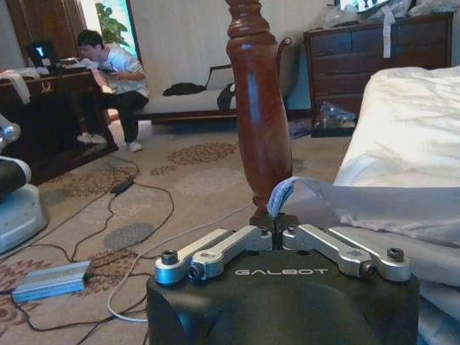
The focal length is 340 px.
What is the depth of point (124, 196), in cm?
215.0
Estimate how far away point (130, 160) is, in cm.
295.3
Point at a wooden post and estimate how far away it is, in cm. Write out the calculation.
Location: (263, 135)
Opposite edges: (234, 74), (274, 68)
Span in the image = sqrt((274 - 234)**2 + (74 - 68)**2) = 40 px
Physical span ~ 7.2 cm
Distance from the camera = focal length * physical span / span in the image = 340 * 7.2 / 40 = 61.2 cm
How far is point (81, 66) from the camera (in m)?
2.972
